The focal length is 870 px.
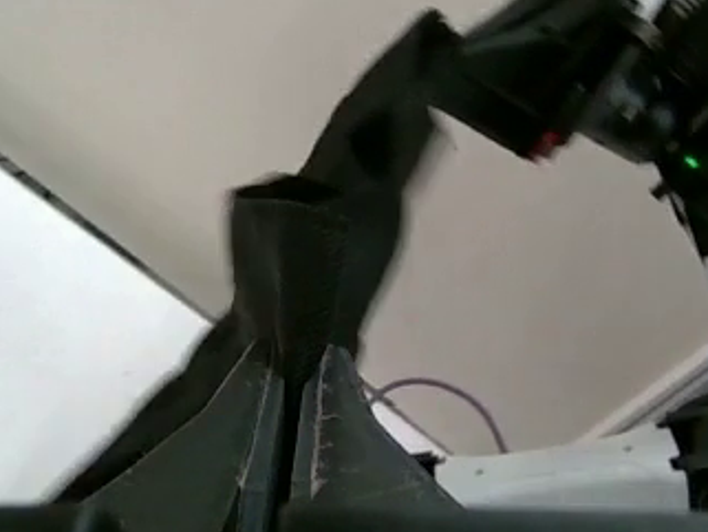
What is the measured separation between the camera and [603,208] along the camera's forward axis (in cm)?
92.1

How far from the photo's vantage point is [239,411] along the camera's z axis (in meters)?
0.107

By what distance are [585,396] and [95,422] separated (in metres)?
0.585

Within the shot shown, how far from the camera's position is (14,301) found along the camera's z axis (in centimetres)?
74.9

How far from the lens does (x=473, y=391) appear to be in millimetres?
1052

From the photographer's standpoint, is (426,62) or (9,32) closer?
(426,62)

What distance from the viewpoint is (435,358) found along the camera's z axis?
1.038m

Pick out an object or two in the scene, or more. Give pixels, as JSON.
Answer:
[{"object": "fabric", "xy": [316, 221]}]

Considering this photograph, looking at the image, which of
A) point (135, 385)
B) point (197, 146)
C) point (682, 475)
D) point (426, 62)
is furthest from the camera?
point (197, 146)

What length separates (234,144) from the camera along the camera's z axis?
93.7 centimetres

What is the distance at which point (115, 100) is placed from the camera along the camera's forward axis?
925 millimetres

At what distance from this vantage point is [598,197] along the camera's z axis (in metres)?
0.916

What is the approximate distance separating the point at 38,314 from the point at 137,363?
0.102 metres

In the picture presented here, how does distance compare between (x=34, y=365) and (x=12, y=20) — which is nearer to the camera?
(x=34, y=365)

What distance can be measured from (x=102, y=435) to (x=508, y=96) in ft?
1.462

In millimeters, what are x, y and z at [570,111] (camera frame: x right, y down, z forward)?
(118, -84, 475)

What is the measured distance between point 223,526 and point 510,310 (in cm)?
94.2

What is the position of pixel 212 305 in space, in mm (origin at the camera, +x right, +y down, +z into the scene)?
(-168, 47, 1030)
